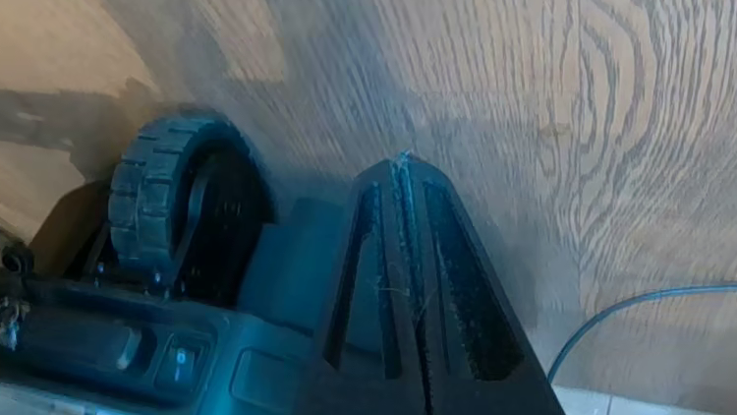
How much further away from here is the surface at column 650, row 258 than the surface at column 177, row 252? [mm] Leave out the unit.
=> 78
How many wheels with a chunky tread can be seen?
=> One wheel
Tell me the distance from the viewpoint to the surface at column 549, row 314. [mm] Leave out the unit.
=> 705
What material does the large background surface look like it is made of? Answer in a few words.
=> Wood, or a wood-grain finish
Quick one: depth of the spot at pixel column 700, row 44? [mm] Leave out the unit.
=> 329
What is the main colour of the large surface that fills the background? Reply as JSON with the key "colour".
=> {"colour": "brown"}
